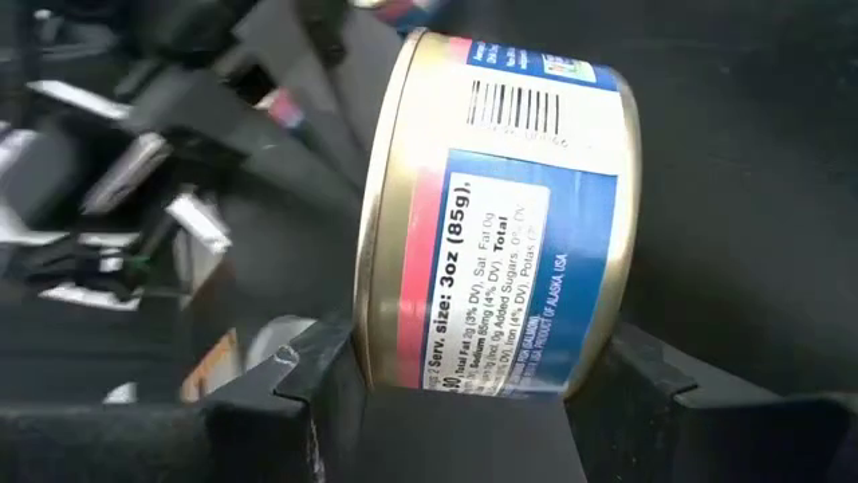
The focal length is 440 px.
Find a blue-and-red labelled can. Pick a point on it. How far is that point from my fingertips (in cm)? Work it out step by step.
Where the fingertips would meet: at (469, 314), depth ~ 10.9 cm
Blue-and-red labelled can: at (499, 222), depth ~ 7.2 cm
Ahead = object depth - fingertip depth = 7.2 - 10.9 = -3.7 cm
Right of the fingertips ~ 0.1 cm
Down from the fingertips ~ -2.1 cm
Total distance = sqrt(ahead**2 + right**2 + down**2) = sqrt((-3.7)**2 + 0.1**2 + (-2.1)**2) = 4.3 cm
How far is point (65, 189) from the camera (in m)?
0.15
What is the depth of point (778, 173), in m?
0.19
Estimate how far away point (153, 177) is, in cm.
17.2
